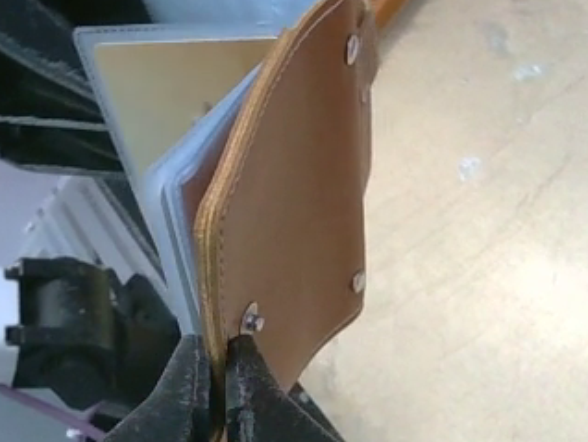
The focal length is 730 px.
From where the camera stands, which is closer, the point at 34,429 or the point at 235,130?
the point at 235,130

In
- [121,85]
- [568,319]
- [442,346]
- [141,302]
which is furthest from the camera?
[141,302]

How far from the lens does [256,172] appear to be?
14.2 centimetres

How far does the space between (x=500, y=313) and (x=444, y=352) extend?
1.56 inches

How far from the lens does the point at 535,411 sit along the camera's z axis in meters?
0.39

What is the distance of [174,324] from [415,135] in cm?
23.8

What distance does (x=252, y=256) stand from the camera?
0.15 m

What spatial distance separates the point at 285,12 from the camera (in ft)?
0.56

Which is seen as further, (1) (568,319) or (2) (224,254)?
(1) (568,319)

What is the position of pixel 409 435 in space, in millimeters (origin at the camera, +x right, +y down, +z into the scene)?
(68, 128, 431)

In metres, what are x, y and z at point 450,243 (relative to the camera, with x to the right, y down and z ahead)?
(0.097, 0.015, 0.466)

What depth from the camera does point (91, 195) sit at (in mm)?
729

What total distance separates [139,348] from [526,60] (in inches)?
12.84

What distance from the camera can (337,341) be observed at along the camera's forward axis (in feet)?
1.60

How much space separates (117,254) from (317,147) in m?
0.53

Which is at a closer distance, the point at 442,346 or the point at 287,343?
the point at 287,343

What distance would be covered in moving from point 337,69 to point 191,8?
2.09 inches

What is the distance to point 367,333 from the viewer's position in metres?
0.48

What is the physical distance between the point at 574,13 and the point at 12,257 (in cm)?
59.7

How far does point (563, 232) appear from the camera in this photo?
1.396 ft

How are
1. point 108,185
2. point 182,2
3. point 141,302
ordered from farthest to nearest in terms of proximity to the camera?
1. point 108,185
2. point 141,302
3. point 182,2

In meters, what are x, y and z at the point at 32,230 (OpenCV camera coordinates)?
(-0.285, 0.010, 0.769)

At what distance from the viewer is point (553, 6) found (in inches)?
19.21
